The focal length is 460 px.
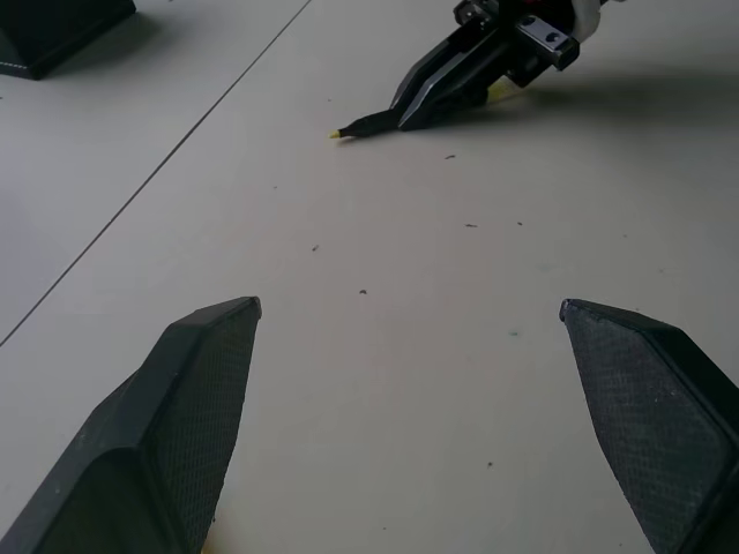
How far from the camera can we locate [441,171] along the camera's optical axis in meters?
0.248

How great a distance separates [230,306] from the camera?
0.091m

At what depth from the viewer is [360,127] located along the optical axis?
0.888 feet

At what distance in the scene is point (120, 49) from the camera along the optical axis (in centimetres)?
35.4

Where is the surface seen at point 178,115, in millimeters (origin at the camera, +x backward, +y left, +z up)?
(-300, 127, 108)

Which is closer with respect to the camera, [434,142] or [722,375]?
[722,375]

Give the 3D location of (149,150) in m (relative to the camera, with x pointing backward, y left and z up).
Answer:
(-0.278, 0.135, 0.079)

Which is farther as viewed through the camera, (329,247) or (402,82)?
(402,82)

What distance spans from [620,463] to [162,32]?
0.430 meters

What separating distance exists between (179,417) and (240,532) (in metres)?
0.101

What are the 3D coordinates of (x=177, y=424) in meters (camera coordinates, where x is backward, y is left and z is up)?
(-0.063, 0.027, -0.020)

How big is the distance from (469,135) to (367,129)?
60mm

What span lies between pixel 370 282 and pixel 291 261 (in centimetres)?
4.1

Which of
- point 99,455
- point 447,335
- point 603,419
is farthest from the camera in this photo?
point 447,335

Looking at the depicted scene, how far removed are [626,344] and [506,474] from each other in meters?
0.086

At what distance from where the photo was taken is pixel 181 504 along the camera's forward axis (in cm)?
6.4

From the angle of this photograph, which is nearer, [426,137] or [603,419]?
[603,419]

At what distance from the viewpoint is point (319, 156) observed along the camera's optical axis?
265 millimetres

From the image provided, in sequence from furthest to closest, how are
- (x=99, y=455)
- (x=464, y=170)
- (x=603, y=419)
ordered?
(x=464, y=170), (x=603, y=419), (x=99, y=455)

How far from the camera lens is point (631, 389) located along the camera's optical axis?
78 millimetres

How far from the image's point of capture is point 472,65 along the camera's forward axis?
262mm

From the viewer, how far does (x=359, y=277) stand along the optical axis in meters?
0.208
